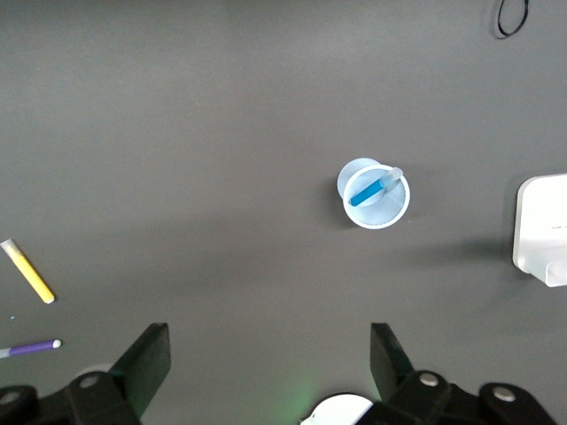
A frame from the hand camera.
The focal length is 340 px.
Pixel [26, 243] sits 0.589 m from the camera.
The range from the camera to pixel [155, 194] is 0.561 m.
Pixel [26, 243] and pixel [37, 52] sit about 0.315 m from each other.
